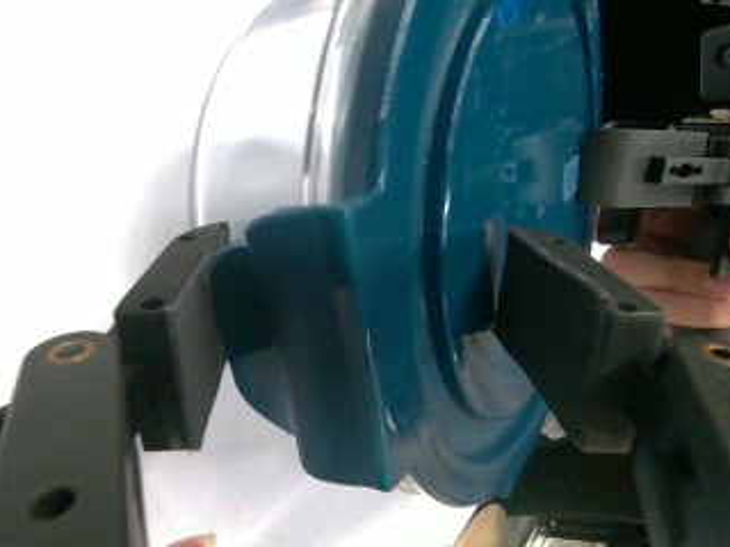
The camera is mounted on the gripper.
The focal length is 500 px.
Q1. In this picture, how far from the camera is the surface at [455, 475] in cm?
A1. 11.6 cm

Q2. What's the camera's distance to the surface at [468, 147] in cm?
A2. 10.2 cm

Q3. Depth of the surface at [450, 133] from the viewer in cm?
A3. 8.9 cm

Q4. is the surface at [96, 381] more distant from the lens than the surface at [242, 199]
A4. no

